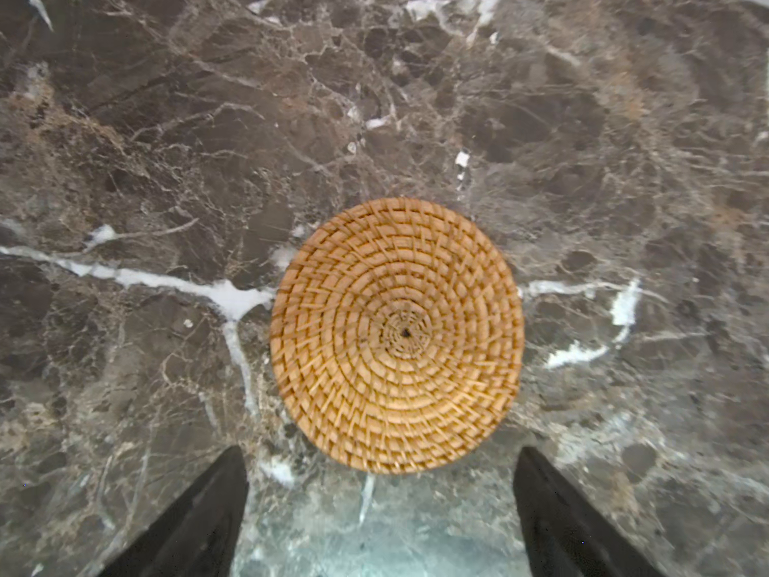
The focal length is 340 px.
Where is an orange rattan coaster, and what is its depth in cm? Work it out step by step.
Position in the image: (399, 312)
Edge pixels: (271, 335), (523, 335)
Span in the image = 523 − 271 = 252 px
True span ≈ 10.5 cm
Distance = focal length × true span ÷ span in the image = 340 × 10.5 ÷ 252 = 14.2 cm
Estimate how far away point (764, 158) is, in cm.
16.6
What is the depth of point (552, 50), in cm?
16.1
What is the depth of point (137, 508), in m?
0.14
